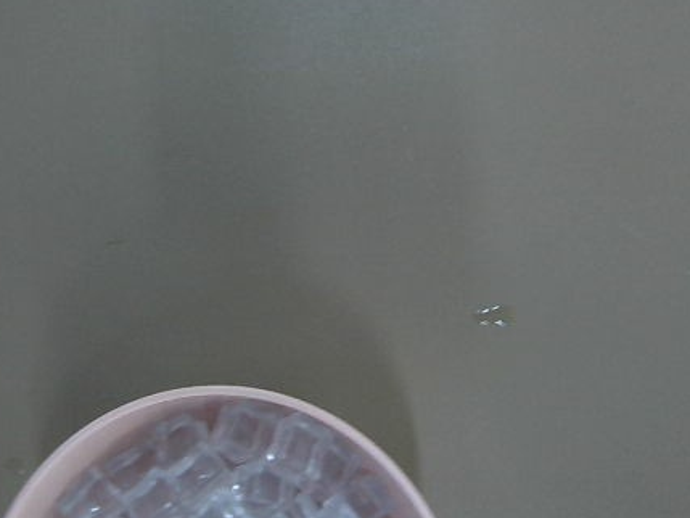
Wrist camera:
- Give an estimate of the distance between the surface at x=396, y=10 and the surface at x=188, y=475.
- About 10.8 inches, straight-line.
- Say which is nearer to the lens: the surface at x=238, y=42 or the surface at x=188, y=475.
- That's the surface at x=188, y=475.
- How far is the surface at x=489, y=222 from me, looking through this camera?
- 16.2 inches or so.
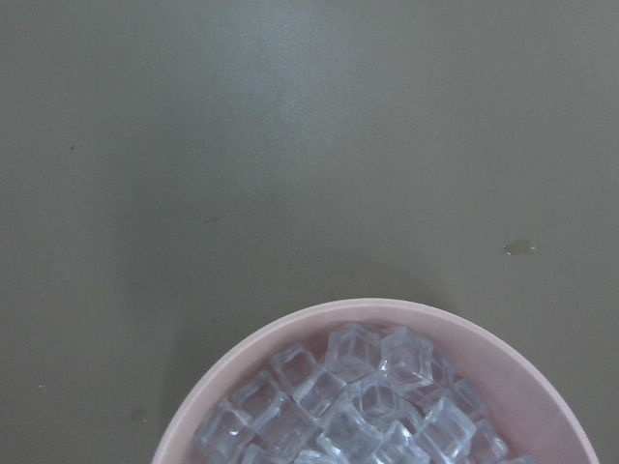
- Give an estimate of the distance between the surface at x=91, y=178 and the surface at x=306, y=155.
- About 6.1 inches, straight-line.
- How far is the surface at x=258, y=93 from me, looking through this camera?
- 13.2 inches or so.
